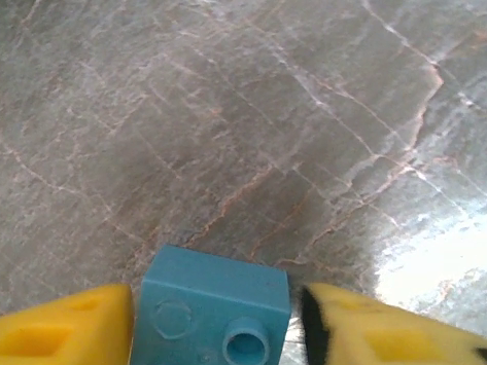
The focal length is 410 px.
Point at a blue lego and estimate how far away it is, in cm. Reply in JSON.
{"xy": [213, 305], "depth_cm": 8.2}
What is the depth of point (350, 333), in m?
0.067
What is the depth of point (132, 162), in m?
0.101
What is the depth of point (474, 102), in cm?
8.8
